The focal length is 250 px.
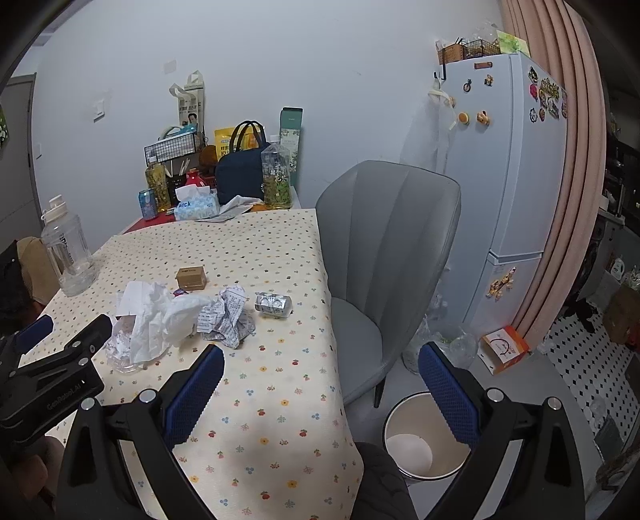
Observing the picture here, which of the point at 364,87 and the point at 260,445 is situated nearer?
the point at 260,445

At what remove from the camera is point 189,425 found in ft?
0.224

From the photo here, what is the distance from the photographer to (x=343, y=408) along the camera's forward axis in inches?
9.08

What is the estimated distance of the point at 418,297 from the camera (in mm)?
505

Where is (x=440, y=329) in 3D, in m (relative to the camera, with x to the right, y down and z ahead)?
(0.562, 0.257, 1.027)

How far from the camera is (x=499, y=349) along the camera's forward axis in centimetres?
96.4

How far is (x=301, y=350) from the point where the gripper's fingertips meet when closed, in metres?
0.163

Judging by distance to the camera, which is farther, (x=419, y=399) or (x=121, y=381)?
(x=419, y=399)

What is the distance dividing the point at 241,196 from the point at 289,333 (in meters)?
0.605

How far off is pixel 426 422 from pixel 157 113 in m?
1.619

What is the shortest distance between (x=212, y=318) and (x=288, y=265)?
205mm

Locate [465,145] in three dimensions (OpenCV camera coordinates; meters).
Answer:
(0.640, -0.569, 0.834)

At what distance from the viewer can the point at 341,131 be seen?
3.254 feet

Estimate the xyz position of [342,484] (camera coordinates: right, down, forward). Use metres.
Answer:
(0.020, 0.180, 0.153)

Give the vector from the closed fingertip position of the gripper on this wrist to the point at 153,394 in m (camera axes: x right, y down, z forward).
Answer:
(-0.059, 0.005, -0.066)

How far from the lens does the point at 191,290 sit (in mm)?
377

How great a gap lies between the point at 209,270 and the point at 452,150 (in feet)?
3.681

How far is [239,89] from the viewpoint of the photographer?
0.819m

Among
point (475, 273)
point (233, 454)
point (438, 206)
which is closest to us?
point (233, 454)

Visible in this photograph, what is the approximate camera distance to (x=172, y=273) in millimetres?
427

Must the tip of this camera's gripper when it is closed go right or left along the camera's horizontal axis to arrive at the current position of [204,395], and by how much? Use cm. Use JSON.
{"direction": "left", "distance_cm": 4.9}

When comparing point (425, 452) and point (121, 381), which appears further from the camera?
point (425, 452)

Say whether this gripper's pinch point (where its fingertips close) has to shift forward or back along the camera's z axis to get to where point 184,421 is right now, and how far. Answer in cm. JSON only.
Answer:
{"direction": "back", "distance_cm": 6.4}

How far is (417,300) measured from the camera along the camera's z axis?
1.666 ft

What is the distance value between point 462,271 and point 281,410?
3.556 feet

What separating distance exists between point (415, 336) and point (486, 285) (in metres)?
0.391

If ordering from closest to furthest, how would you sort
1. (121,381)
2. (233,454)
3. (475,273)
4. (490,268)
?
(233,454), (121,381), (490,268), (475,273)
